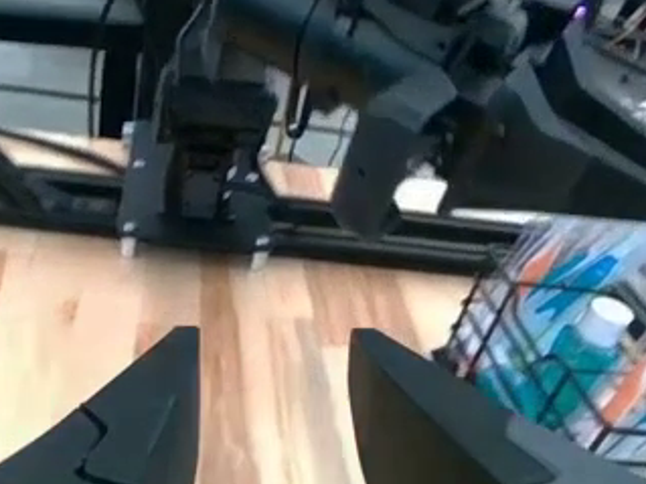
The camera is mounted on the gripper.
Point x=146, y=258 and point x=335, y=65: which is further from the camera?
point x=146, y=258

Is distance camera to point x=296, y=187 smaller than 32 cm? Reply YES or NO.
NO

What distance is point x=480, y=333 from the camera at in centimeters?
45.0 cm

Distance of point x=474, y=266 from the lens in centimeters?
60.3 cm

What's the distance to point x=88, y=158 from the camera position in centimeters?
61.0 cm

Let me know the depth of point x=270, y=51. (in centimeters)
29.2 cm

